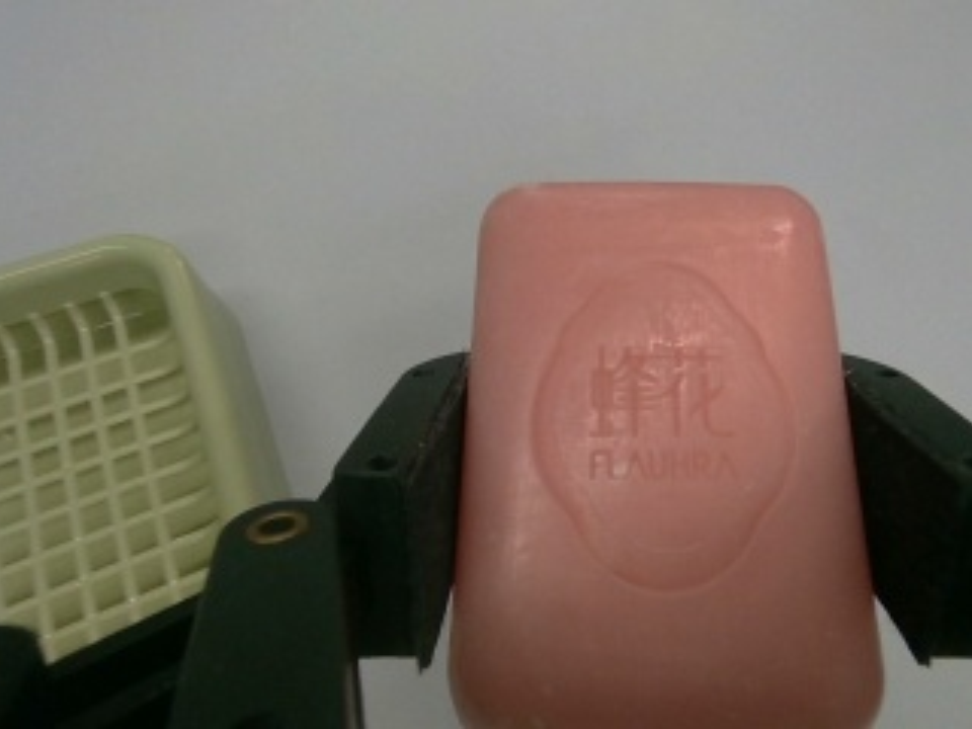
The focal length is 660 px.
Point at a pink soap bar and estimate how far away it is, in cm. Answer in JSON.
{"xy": [663, 599], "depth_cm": 7.5}
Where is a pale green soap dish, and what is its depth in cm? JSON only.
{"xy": [104, 454], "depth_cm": 16.5}
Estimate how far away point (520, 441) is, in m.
0.081
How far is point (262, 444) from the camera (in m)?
0.171
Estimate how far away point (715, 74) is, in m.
0.272
